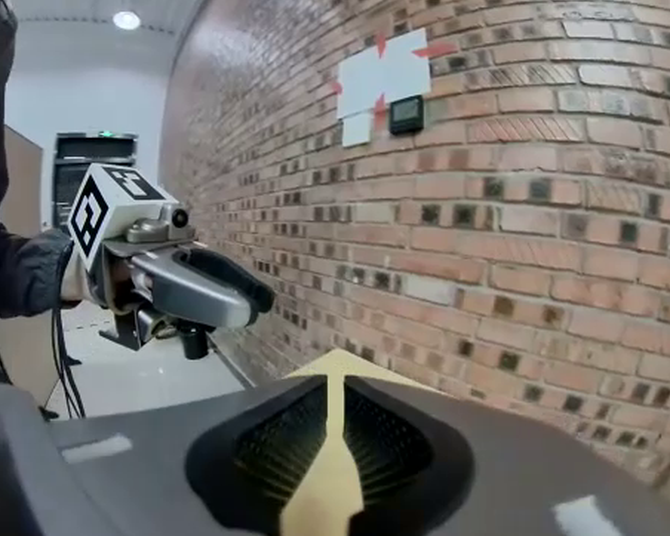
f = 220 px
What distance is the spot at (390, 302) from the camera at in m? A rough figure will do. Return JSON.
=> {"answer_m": 0.57}
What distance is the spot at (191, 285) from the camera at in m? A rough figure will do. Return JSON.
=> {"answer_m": 0.13}
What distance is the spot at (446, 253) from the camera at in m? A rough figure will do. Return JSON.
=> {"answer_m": 0.46}
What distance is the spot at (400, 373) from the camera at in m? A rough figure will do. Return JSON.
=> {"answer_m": 0.57}
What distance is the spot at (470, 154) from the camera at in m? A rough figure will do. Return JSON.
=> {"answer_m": 0.39}
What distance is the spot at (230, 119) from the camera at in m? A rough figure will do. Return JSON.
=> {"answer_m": 1.10}
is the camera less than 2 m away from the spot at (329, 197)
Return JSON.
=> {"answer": true}
